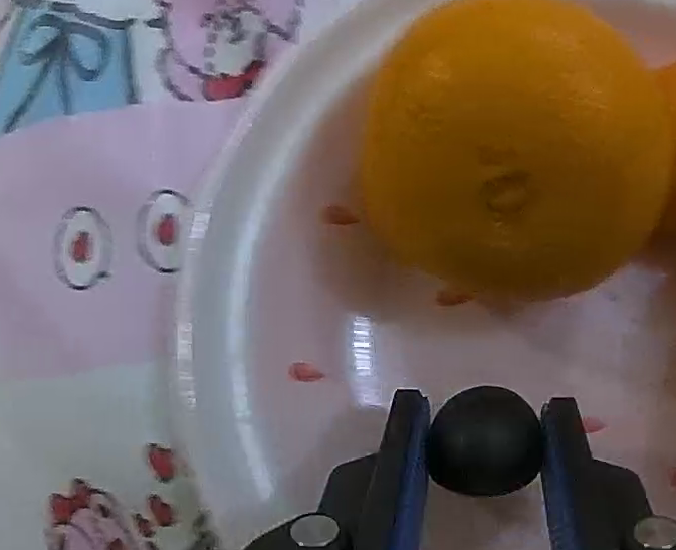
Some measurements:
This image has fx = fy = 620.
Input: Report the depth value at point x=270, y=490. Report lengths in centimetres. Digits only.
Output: 11.9
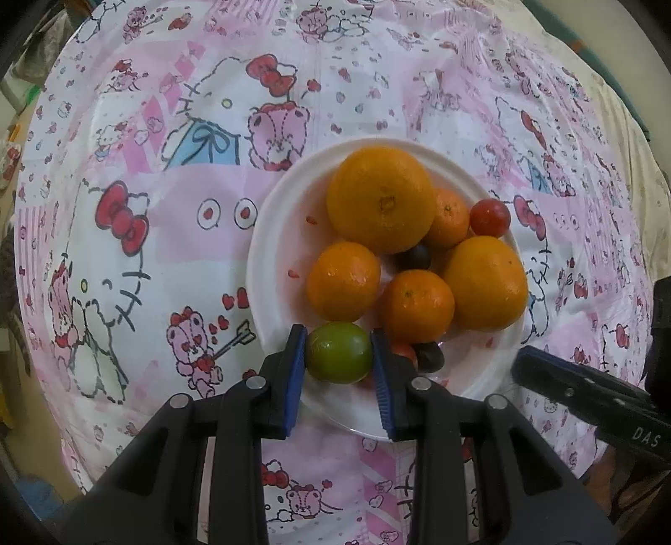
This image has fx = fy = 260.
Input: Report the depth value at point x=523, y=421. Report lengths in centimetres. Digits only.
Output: 5.1
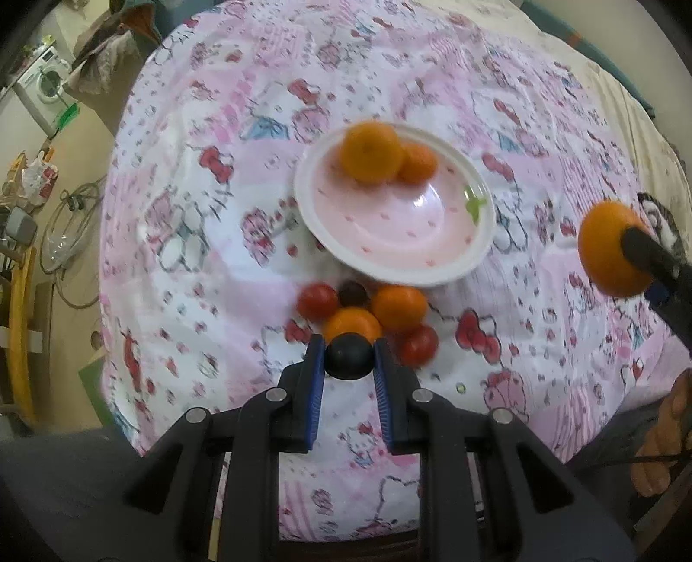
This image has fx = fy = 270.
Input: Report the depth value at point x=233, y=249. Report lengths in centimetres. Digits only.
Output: 21.1
